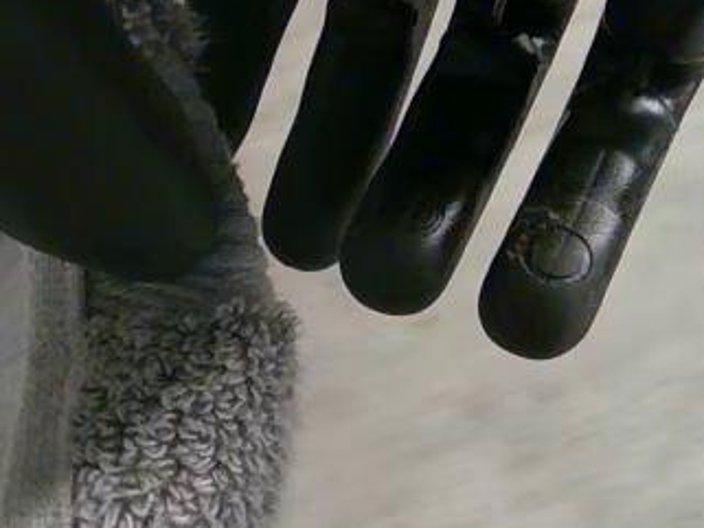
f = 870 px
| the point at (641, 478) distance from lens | 60.6cm. |
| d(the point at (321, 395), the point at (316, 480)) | 5.7cm. |
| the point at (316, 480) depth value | 57.1cm. |
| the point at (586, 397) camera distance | 61.1cm. |
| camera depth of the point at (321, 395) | 57.7cm. |
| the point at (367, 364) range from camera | 58.5cm. |
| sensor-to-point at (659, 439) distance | 61.3cm. |
